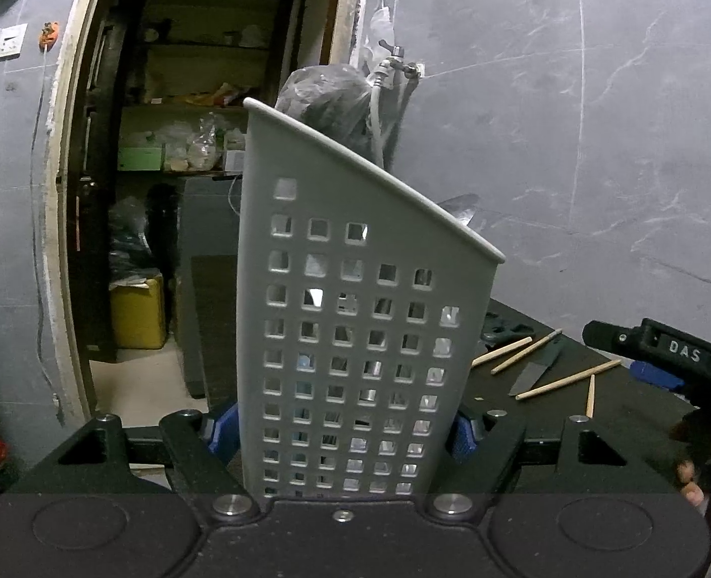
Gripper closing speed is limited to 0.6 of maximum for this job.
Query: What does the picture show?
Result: A gripper is around a tall grey basket with square holes, with wooden sticks on a dark table beside it and a doorway to cluttered shelves behind.
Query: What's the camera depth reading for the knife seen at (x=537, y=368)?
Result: 368 millimetres or so.
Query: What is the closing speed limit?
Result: 0.6 of maximum
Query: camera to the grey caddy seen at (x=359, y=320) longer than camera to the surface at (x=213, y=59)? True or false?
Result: false
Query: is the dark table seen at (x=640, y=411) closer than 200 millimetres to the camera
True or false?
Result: false
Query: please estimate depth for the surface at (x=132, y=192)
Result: Looks like 1777 millimetres.
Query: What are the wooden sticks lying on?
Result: the dark table
